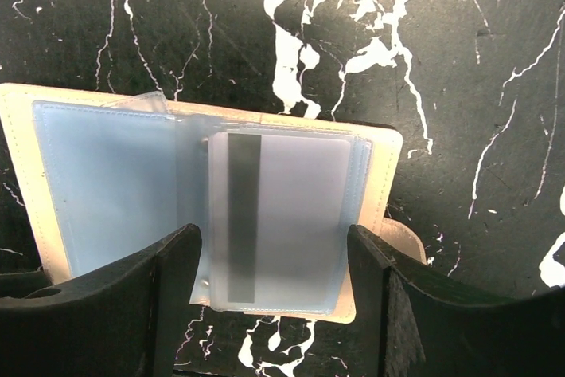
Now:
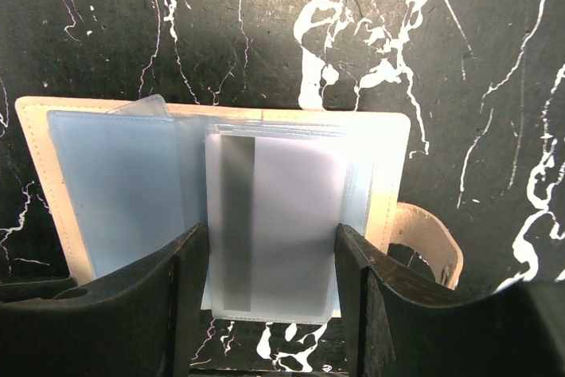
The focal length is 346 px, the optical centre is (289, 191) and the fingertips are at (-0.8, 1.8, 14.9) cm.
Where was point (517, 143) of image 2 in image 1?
[548, 143]
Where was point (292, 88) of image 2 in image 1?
[265, 73]
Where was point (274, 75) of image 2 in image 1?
[244, 57]
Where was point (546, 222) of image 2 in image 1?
out of view
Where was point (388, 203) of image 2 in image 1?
[375, 216]
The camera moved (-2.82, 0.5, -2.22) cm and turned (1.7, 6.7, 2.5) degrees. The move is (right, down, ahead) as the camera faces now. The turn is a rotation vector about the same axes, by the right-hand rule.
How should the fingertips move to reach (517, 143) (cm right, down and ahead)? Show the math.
Match in image 1: (548, 143)
Lens distortion: small
Corrected for the turn = (548, 143) rotated by (-1.7, -6.7, -2.5) degrees = (487, 147)
Disparity in x = 487 − 517 = -30 px
Pixels from centre = 487 − 289 = 198 px
Depth = (focal length × move right − pixels from centre × move ahead) / disparity = (346 × (-2.82) − 198 × (-2.22)) / (-30) = (-975.72 − (-439.56)) / (-30) = -536.16 / (-30) = 17.9 cm
Right of the camera = (x − centre x) × depth / focal length = (517 − 289) × 17.9 / 346 = 11.8 cm
Down from the camera = (y − centre y) × depth / focal length = (143 − 191) × 17.9 / 346 = -2.5 cm
From the fingertips = (right, down, depth) − fingertips = (11.8, -2.5, 17.9) − (-0.8, 1.8, 14.9) = (12.6, -4.3, 3.0) cm
Would closing now pinch that exact spot? no
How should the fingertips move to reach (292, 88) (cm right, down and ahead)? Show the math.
Match in image 1: (265, 73)
Lens distortion: small
Corrected for the turn = (265, 73) rotated by (-1.7, -6.7, -2.5) degrees = (219, 85)
Disparity in x = 219 − 292 = -73 px
Pixels from centre = 219 − 289 = -70 px
Depth = (focal length × move right − pixels from centre × move ahead) / disparity = (346 × (-2.82) − (-70) × (-2.22)) / (-73) = (-975.72 − 155.4) / (-73) = -1131.12 / (-73) = 15.5 cm
Right of the camera = (x − centre x) × depth / focal length = (292 − 289) × 15.5 / 346 = 0.1 cm
Down from the camera = (y − centre y) × depth / focal length = (88 − 191) × 15.5 / 346 = -4.6 cm
From the fingertips = (right, down, depth) − fingertips = (0.1, -4.6, 15.5) − (-0.8, 1.8, 14.9) = (0.9, -6.4, 0.6) cm
Would closing now pinch that exact spot? no
